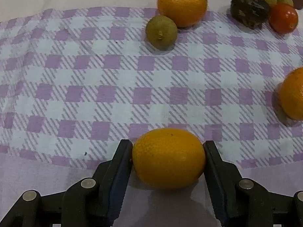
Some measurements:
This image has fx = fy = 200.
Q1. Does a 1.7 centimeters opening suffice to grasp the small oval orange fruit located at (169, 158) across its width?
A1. No

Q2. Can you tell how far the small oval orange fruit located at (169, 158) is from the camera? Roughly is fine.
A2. 0.10 meters

